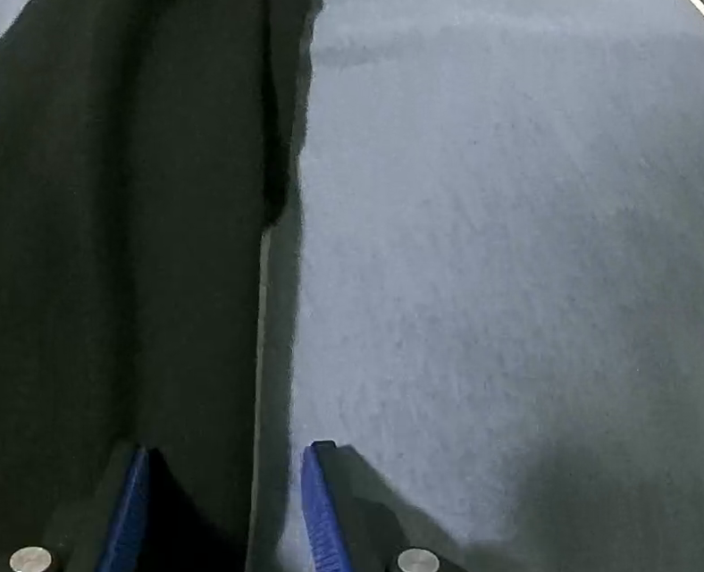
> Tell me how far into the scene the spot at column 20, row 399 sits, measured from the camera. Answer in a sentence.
From where the picture was taken, the spot at column 20, row 399 is about 120 mm away.
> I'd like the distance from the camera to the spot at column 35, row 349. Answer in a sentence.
The distance between the camera and the spot at column 35, row 349 comes out to 124 mm.
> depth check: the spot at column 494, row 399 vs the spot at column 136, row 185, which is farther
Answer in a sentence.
As for the spot at column 494, row 399 and the spot at column 136, row 185, the farther away is the spot at column 136, row 185.
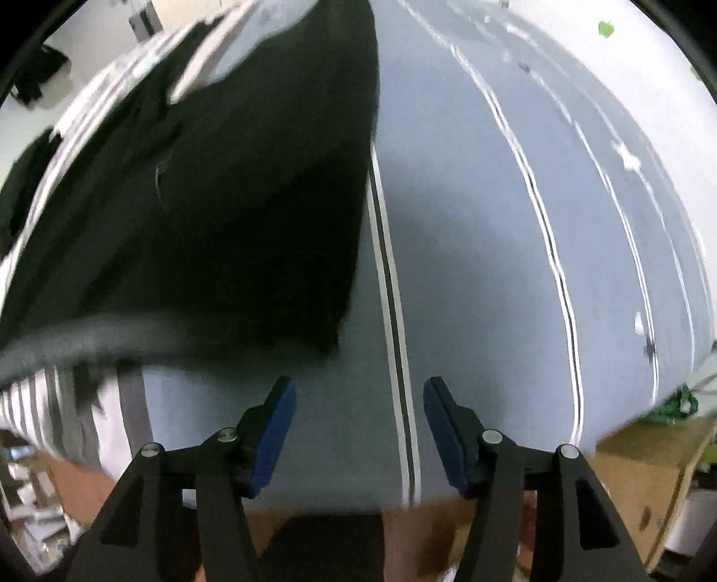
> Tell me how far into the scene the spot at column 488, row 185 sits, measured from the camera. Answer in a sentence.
From where the picture was taken, the spot at column 488, row 185 is about 257 mm away.
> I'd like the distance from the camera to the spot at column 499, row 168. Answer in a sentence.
The distance between the camera and the spot at column 499, row 168 comes out to 264 mm.
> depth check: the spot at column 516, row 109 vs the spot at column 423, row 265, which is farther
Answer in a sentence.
As for the spot at column 516, row 109 and the spot at column 423, row 265, the farther away is the spot at column 516, row 109.
